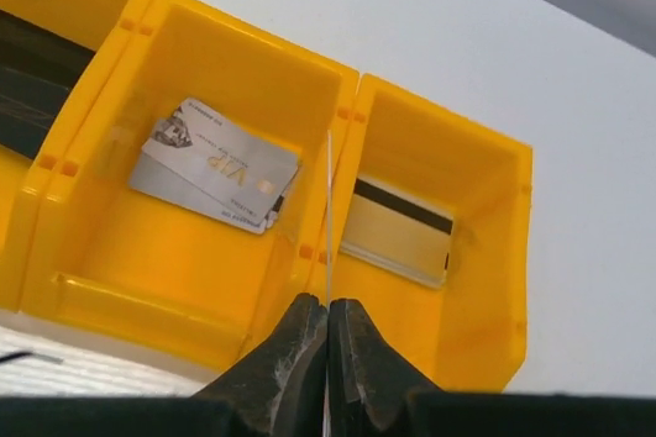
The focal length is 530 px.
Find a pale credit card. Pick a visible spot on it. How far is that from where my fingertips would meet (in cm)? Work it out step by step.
Where the fingertips would meet: pixel (326, 306), depth ≈ 14.9 cm
Pale credit card: pixel (229, 162), depth ≈ 33.4 cm
Forward = object depth - fingertip depth = 33.4 - 14.9 = 18.5 cm
Right of the fingertips ≈ -6.4 cm
Down from the fingertips ≈ -6.7 cm
Straight-line distance = √(forward² + right² + down²) = √(18.5² + (-6.4)² + (-6.7)²) = 20.7 cm
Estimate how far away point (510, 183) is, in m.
0.328
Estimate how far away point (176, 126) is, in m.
0.329
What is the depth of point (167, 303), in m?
0.256
